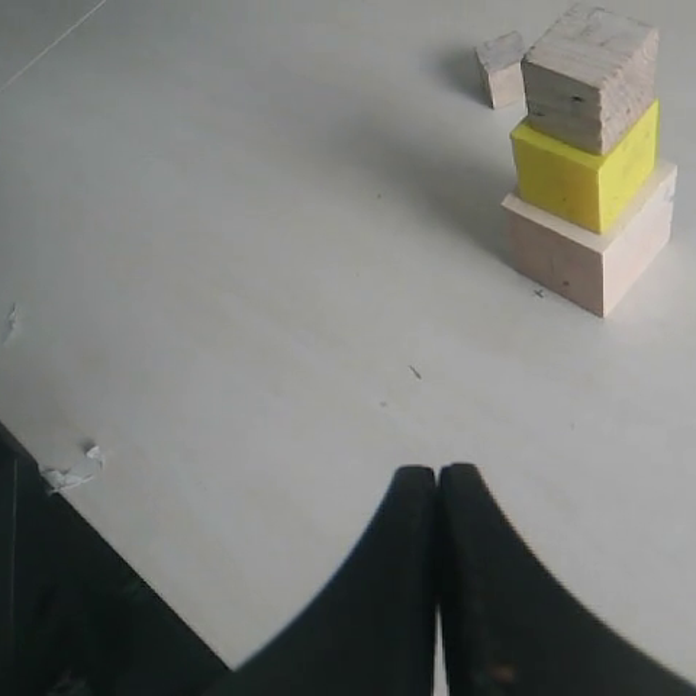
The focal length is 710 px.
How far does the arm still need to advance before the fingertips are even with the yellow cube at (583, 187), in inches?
12.2 in
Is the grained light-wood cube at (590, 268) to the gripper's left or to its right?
right
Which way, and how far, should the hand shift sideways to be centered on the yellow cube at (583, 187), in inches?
right by 3.6 in
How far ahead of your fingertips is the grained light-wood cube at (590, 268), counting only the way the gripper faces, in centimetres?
33.5 cm
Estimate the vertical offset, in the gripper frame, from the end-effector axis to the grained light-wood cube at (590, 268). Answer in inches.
down by 2.1 in
